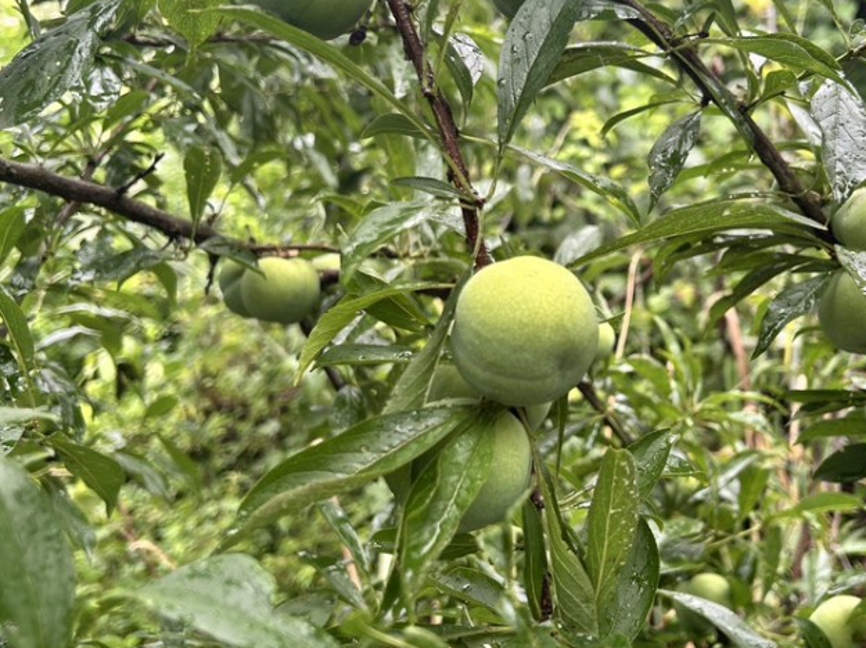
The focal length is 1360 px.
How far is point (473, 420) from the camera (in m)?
0.432
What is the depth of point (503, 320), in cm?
41.6
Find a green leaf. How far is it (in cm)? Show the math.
Pixel: (349, 461)
Edges: (240, 508), (462, 409)
Apparent size = sqrt((462 - 240)^2 + (508 - 409)^2) = 243 px
Real size ≈ 7.1 cm
Distance from the camera = focal length * real size / apparent size = 1360 * 7.1 / 243 = 39.7 cm
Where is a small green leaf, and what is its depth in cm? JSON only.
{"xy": [251, 619], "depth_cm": 33.3}
